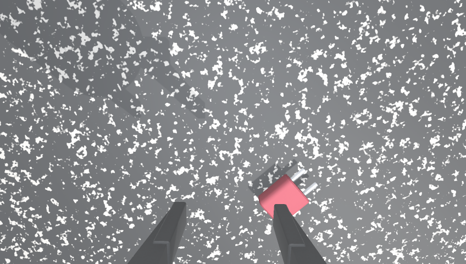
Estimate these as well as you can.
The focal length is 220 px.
Am I to the right of the spot at (15, 111), meaning I should slide left?
A: No B: Yes
-> B
Fingers closer to the spot at (345, 113) or the spot at (215, 106)?
A: the spot at (215, 106) B: the spot at (345, 113)
-> A
Where is the charger at (285, 194) left-right relative to the gripper fingers, and how far?
A: left by 5.1 centimeters B: right by 5.1 centimeters
-> B
up or down in the cam view to aim at the spot at (15, 111)
A: up B: down
-> A
How much more must the gripper move forward for its fingers to be level with the charger at (285, 194)?
A: 4.4 centimeters B: 7.2 centimeters
-> B
